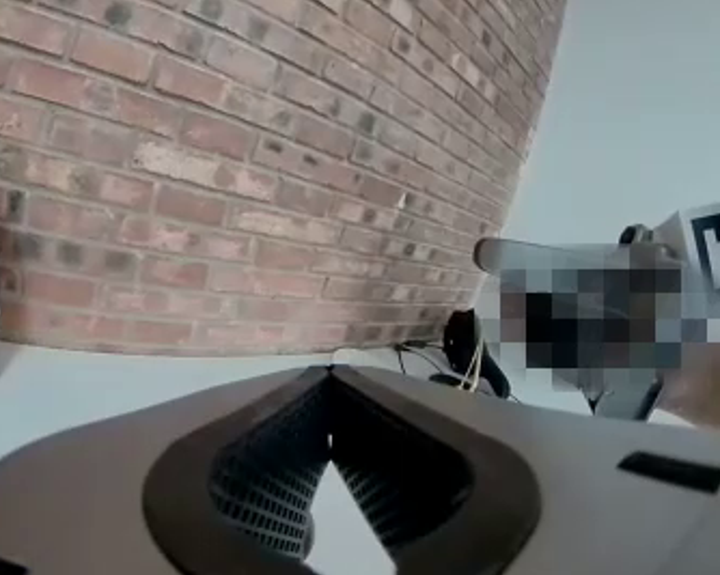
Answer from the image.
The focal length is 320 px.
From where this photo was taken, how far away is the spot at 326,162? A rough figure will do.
22 inches
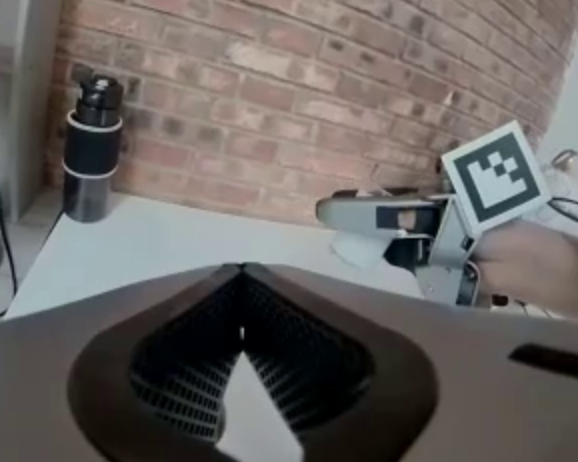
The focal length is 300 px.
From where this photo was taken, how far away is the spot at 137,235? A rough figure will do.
20 inches
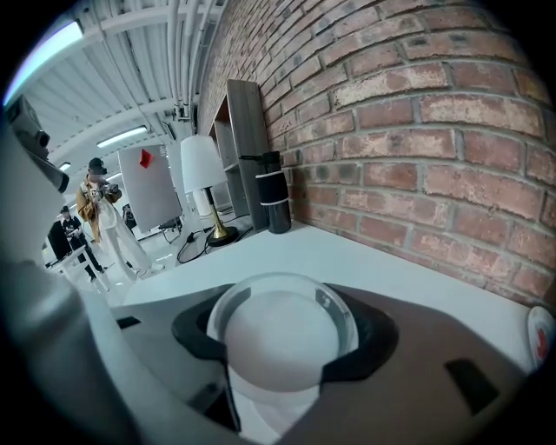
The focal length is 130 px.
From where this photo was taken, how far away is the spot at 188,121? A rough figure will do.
86 inches
